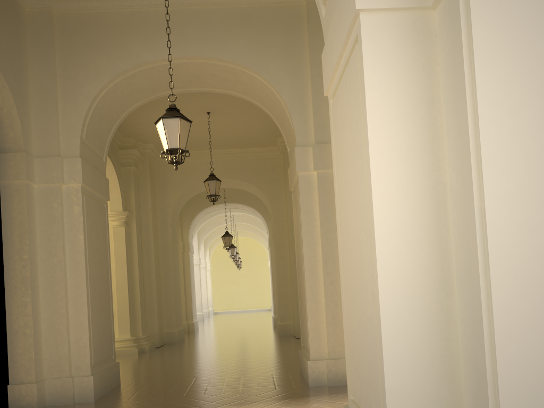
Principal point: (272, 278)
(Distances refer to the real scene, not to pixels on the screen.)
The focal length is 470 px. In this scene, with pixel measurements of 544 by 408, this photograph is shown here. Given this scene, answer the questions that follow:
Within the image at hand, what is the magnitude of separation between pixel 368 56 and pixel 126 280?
468 inches

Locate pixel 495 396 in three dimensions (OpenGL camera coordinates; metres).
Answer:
(1.40, -0.74, -2.92)

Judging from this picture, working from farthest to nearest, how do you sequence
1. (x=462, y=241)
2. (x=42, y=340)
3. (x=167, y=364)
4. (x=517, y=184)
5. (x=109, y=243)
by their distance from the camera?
(x=167, y=364), (x=109, y=243), (x=42, y=340), (x=462, y=241), (x=517, y=184)

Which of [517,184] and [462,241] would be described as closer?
[517,184]

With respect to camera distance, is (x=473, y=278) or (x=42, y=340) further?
(x=42, y=340)

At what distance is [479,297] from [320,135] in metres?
5.44

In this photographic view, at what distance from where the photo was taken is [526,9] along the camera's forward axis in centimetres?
296

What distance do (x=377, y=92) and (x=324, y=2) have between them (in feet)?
6.02

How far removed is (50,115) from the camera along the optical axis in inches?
298

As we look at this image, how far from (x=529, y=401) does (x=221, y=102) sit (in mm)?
11052

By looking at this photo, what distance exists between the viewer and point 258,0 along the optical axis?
7831 millimetres

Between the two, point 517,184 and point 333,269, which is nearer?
point 517,184

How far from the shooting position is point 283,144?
1529cm

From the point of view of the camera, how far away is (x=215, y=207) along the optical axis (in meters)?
21.4

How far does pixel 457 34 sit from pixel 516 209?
121cm

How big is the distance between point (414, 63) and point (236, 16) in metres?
5.60

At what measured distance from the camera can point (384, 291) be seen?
3273mm

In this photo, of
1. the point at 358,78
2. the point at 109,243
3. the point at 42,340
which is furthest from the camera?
the point at 109,243

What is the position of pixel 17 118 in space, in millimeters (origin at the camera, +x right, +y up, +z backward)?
(-3908, 2455, -7138)

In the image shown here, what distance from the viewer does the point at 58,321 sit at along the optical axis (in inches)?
295

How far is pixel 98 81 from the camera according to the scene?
7.73 m

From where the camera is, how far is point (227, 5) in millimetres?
7828

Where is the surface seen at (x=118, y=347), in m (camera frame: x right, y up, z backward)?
(-4.50, -2.03, -13.67)
